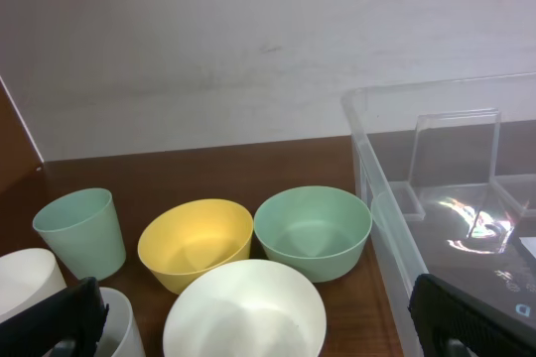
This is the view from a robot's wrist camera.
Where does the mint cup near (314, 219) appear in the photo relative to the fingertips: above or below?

In the photo, the mint cup near (314, 219) is above the fingertips.

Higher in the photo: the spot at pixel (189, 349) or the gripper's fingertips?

In the photo, the gripper's fingertips appear higher than the spot at pixel (189, 349).

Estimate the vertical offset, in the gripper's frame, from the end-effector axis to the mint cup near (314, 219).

Move the gripper 0.142 m down.

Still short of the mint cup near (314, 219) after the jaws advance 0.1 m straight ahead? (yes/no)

yes

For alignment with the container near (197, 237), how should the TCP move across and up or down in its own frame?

Shift 0.078 m left and 0.162 m down.

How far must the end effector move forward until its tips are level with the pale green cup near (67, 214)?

0.228 m ahead.

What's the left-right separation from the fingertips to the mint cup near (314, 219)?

Around 0.063 m right.

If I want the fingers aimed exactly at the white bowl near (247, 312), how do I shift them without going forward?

Shift it 0.012 m left and 0.159 m down.

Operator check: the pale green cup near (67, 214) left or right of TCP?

My answer: left.

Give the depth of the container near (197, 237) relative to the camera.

0.389 m, roughly.

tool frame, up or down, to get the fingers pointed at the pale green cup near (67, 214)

Move the gripper down.

